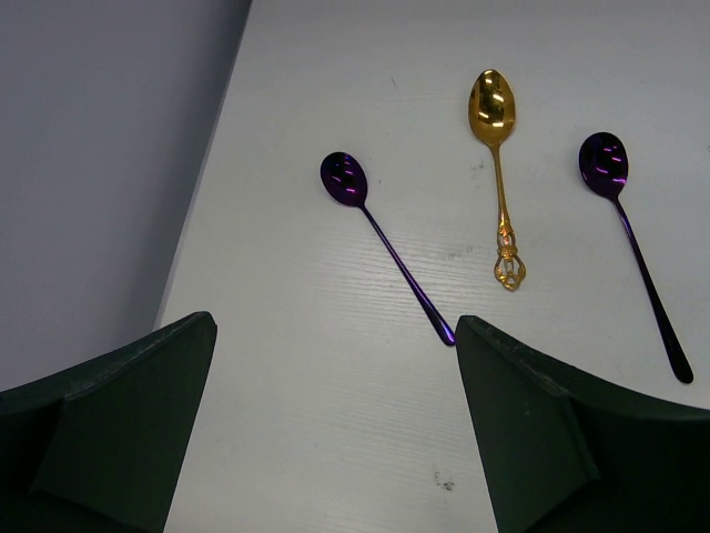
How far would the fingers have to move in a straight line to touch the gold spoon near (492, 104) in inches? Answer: 12.6
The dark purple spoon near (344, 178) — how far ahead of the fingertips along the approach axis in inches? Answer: 9.5
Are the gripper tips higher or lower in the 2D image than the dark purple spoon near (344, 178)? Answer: lower
